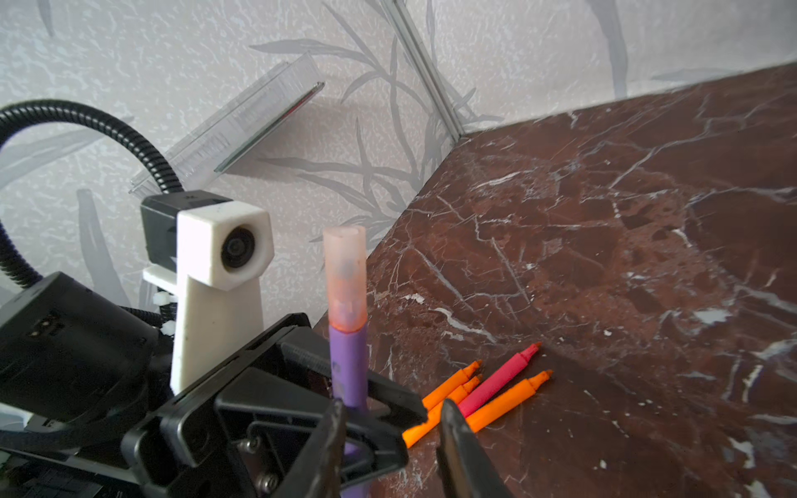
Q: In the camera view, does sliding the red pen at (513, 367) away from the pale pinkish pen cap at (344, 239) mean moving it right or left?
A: right
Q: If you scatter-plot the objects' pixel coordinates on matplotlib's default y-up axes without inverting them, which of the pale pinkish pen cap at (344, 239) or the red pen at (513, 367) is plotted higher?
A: the red pen
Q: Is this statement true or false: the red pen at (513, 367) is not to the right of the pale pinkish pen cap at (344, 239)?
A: false
